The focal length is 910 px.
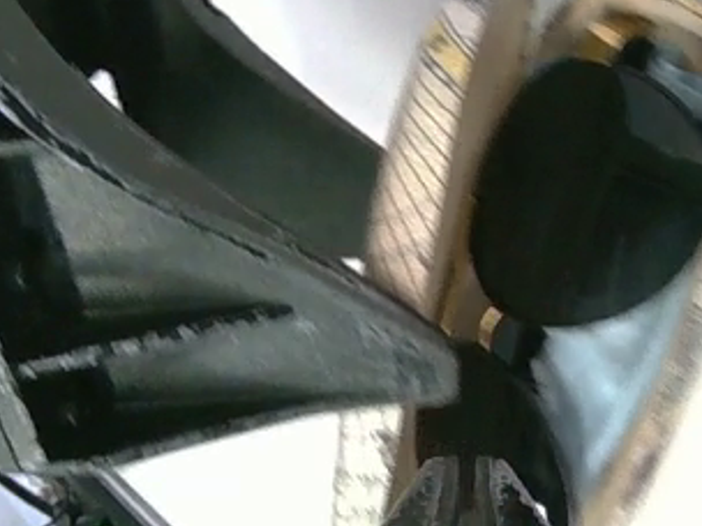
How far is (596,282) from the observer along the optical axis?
0.605 feet

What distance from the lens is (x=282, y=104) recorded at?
9.03 inches

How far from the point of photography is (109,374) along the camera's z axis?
0.619ft

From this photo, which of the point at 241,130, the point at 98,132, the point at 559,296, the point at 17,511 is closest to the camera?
the point at 98,132

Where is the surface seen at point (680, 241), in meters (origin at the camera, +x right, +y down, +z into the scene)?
(0.066, -0.005, 0.177)

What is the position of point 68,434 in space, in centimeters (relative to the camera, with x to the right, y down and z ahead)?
(-5.7, 3.5, 19.0)

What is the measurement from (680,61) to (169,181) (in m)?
0.099

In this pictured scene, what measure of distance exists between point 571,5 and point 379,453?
98 mm

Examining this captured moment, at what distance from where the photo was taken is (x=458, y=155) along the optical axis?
16.9 centimetres

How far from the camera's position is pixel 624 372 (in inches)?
7.51

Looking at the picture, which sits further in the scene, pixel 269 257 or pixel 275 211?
pixel 275 211

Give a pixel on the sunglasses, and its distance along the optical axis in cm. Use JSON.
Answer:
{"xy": [592, 194], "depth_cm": 18.0}

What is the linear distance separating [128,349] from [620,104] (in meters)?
0.107

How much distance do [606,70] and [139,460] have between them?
12.3 cm

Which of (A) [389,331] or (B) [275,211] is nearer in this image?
(A) [389,331]

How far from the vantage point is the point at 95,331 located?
0.184 m

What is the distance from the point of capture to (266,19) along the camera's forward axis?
316 mm

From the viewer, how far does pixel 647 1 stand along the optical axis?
0.174 meters
